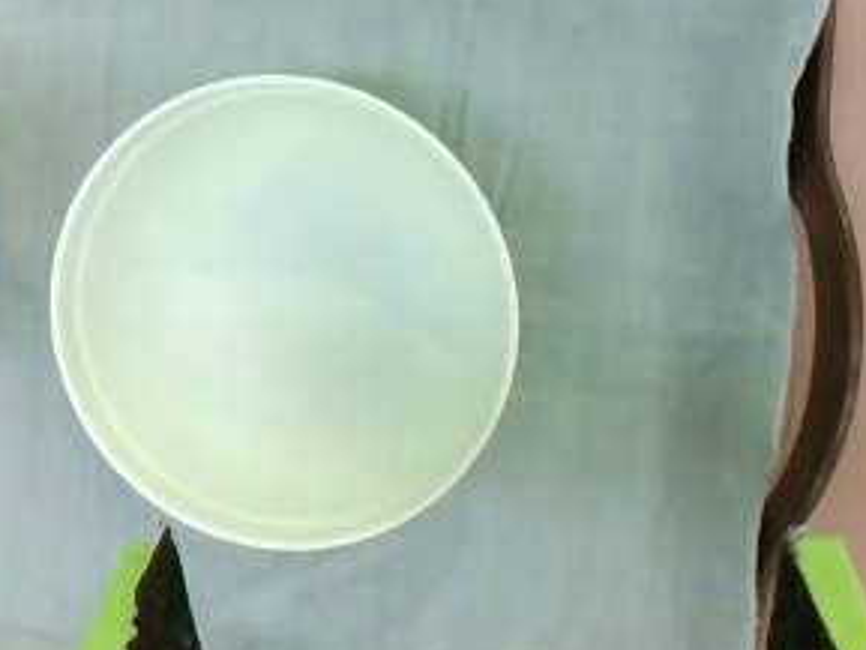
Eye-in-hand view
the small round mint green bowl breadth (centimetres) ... 11
